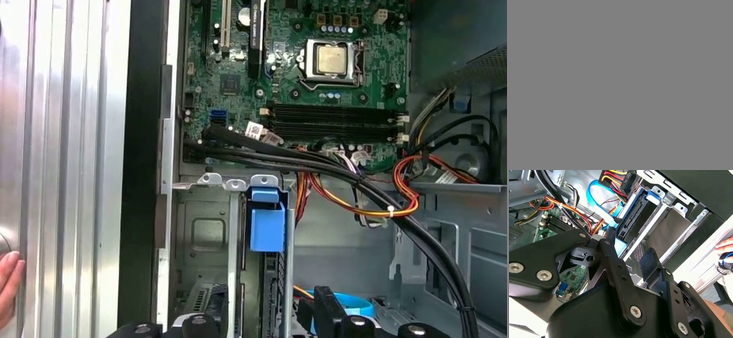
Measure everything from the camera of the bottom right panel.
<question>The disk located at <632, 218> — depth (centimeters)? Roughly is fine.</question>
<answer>The disk located at <632, 218> sits about 18 cm away.</answer>
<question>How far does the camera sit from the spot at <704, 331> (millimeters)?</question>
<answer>About 85 mm from the camera.</answer>
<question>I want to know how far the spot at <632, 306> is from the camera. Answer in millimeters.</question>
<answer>The camera is 65 mm from the spot at <632, 306>.</answer>
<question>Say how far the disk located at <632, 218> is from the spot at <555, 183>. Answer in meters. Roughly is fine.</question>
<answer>I'd say 0.17 m.</answer>
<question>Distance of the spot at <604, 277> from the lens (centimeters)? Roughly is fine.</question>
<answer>9 cm or so.</answer>
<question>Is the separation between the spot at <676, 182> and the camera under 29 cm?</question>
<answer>yes</answer>
